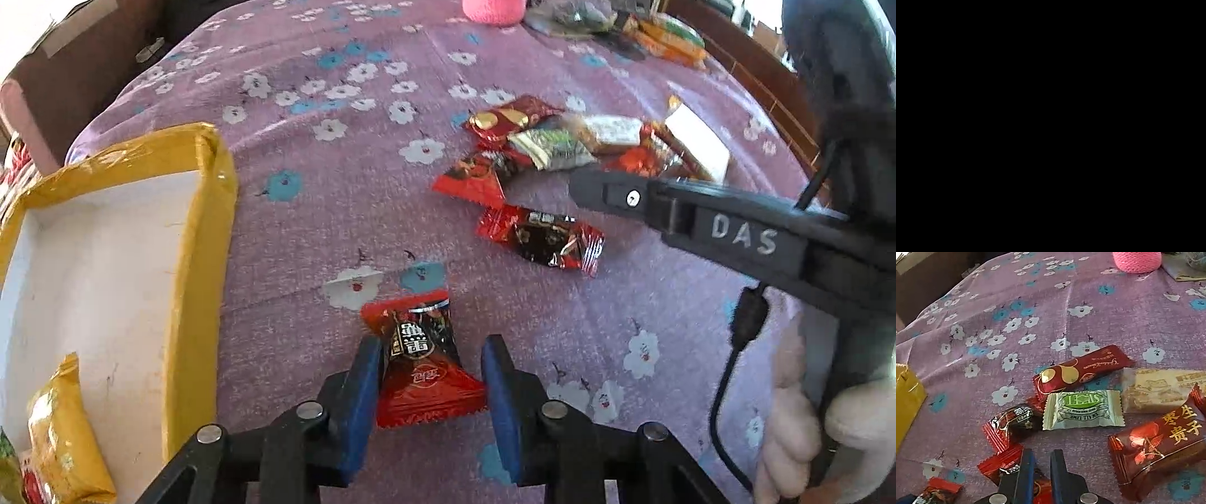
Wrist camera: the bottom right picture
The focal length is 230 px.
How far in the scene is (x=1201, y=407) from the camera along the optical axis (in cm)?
11.3

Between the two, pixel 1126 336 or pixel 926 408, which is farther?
pixel 926 408

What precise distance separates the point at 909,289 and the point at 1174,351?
140.8cm

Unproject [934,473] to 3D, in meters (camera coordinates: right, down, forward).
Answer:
(-0.101, 0.082, 0.165)

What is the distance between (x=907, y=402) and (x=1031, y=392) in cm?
14.4

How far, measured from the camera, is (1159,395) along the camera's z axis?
5.70 inches

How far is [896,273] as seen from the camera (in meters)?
0.974

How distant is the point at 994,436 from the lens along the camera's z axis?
0.521 feet

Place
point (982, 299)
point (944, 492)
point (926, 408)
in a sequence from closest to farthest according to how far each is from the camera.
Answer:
1. point (944, 492)
2. point (926, 408)
3. point (982, 299)

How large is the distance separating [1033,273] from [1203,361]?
1.139 ft

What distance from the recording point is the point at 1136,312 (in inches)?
8.79

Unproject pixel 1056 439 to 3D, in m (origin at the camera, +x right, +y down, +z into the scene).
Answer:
(0.004, 0.044, 0.158)

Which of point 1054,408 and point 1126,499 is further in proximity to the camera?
point 1054,408

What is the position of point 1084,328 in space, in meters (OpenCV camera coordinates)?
(0.035, -0.051, 0.229)

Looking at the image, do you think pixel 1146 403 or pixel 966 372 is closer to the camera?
pixel 1146 403

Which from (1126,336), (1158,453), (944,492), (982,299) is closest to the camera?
(1158,453)

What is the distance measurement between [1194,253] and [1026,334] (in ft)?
0.903

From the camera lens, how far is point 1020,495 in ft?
0.253

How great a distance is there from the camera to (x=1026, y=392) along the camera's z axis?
19.6 centimetres

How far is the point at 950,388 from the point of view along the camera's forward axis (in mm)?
235

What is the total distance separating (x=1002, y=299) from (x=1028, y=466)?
1.039 ft

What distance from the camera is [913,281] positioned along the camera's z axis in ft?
3.573

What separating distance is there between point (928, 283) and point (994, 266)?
962 millimetres
